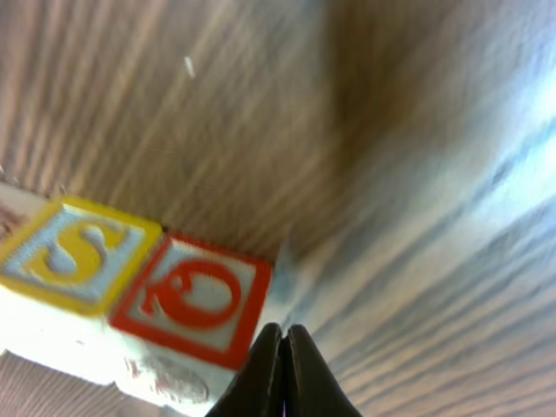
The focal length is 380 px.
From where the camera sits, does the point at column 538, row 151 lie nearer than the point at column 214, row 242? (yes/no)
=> Yes.
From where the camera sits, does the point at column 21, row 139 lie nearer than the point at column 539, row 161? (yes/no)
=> No.
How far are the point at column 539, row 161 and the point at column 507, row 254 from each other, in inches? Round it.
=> 1 in.
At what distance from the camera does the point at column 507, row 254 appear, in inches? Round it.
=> 3 in.
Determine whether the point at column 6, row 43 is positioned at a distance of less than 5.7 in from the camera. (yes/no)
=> Yes.
